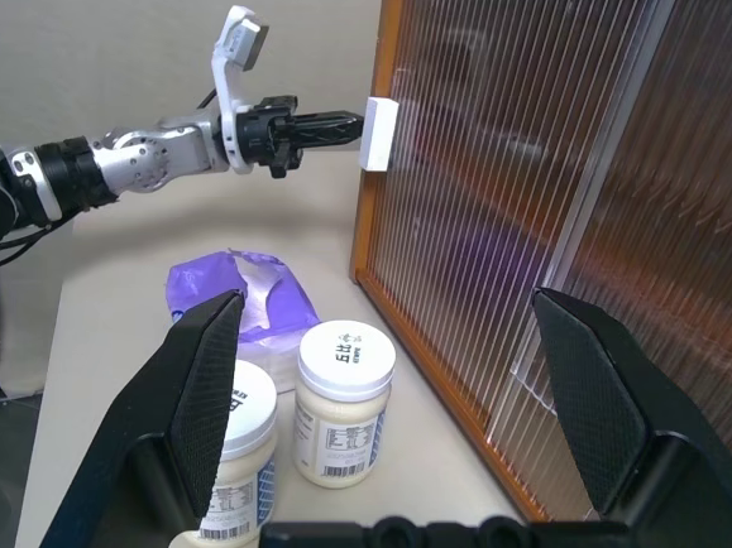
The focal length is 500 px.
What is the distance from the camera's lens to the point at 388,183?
1.384 feet

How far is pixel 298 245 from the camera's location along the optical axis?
54.0 cm

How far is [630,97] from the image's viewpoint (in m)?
0.214

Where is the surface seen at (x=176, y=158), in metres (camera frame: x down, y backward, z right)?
(-0.100, -0.426, -0.164)

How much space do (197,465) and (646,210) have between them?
0.682 feet

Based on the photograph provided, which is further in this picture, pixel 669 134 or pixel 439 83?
pixel 439 83

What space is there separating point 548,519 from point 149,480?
0.280 m

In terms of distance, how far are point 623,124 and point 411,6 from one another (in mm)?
207

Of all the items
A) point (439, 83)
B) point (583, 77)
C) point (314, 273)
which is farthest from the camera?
point (314, 273)

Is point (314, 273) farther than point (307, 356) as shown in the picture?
Yes

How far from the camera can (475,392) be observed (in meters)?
0.340

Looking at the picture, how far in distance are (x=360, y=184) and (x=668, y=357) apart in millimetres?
296

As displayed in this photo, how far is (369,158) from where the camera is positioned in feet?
1.360

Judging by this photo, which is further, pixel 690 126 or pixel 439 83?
pixel 439 83

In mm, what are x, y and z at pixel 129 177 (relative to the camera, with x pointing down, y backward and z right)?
(-81, -409, -197)

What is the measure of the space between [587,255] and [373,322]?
239 millimetres

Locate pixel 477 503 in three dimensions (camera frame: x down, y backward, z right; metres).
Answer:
(0.145, -0.315, 0.070)

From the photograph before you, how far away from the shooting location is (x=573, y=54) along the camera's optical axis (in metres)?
0.238

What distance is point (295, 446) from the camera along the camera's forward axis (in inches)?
12.01

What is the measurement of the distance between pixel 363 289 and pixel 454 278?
158mm

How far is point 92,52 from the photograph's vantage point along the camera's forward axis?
91.7 cm

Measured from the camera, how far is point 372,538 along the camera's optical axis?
0.199 feet

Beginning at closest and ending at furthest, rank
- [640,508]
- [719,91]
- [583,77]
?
[640,508] → [719,91] → [583,77]
